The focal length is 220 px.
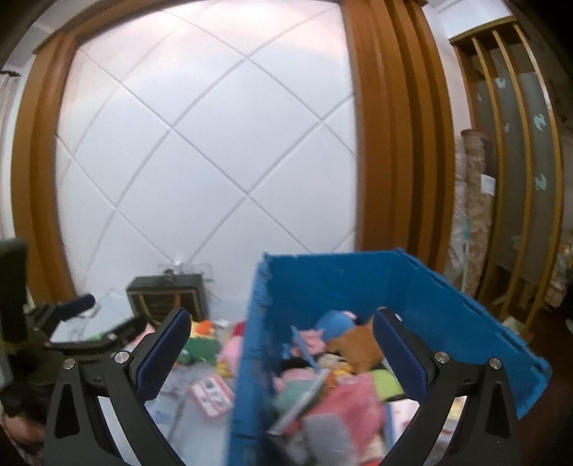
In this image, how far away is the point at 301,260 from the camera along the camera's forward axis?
0.598 m

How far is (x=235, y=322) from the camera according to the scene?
774 millimetres

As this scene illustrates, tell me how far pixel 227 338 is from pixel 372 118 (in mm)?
952

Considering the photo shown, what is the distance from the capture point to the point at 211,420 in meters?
0.377

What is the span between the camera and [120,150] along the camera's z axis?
0.690m

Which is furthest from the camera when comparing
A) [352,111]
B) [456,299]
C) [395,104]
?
[352,111]

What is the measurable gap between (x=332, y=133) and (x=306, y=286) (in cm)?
60.7

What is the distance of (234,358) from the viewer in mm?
493

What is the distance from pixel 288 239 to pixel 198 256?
0.378 meters

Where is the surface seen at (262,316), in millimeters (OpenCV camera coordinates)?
(-30, 110, 325)

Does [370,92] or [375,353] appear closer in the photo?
[375,353]

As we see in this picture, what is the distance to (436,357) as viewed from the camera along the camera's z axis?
63 mm

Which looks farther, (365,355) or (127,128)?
(127,128)

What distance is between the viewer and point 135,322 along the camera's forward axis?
0.516ft

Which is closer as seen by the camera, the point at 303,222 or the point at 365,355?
the point at 365,355

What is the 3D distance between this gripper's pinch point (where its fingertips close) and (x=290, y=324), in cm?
54.1

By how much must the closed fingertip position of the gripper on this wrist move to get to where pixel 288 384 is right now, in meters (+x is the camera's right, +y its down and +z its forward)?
(0.008, 0.173, 0.155)

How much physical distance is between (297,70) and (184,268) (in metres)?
0.953

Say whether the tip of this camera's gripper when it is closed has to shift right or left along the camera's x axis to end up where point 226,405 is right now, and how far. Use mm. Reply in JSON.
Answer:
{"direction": "left", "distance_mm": 125}

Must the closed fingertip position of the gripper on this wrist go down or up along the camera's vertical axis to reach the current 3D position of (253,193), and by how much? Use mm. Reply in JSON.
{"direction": "up", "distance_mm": 232}

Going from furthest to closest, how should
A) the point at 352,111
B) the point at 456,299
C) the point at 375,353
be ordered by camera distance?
the point at 352,111
the point at 375,353
the point at 456,299

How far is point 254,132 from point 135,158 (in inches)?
20.07

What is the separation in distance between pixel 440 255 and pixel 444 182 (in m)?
0.335

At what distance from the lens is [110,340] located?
0.119 meters

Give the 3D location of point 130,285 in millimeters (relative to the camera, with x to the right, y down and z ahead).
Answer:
(-544, 148, 647)

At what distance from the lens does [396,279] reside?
22.86 inches

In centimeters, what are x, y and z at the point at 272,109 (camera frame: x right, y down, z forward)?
(-3.6, -52.1, 74.0)
